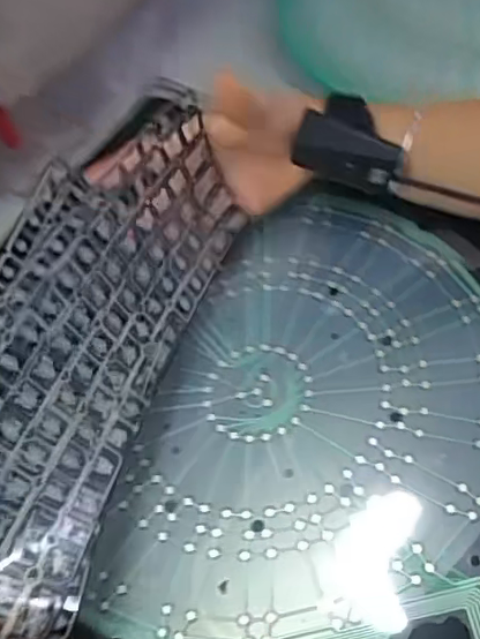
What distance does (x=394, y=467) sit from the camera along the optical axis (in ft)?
1.252

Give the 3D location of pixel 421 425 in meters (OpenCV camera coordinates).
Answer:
(0.116, 0.067, 0.395)

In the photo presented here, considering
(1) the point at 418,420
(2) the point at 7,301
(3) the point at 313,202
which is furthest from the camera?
(3) the point at 313,202

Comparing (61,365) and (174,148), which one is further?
(174,148)

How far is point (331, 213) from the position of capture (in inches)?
20.24

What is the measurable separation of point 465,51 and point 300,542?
0.422m

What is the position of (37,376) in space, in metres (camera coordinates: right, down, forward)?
(-0.104, 0.033, 0.360)

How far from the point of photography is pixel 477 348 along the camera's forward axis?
0.416 metres

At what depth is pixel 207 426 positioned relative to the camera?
431 mm

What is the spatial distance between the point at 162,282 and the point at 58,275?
0.077m

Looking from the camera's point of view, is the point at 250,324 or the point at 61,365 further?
the point at 250,324

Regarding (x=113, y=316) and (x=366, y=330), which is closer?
(x=113, y=316)

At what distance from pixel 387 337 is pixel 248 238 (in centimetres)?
13.9

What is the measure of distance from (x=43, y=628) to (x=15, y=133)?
0.430 metres

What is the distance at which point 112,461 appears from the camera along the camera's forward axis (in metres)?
0.378

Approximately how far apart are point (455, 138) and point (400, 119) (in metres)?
0.049

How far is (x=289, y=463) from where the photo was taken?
1.313 ft

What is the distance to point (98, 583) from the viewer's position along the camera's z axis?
384 millimetres

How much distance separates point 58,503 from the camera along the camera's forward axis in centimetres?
34.9

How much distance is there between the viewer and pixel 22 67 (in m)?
0.780

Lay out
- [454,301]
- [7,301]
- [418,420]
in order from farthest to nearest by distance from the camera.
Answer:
[454,301], [418,420], [7,301]

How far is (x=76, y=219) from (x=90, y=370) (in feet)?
0.274

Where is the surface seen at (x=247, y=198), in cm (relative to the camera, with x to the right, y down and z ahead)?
(0.9, -8.3, 49.2)
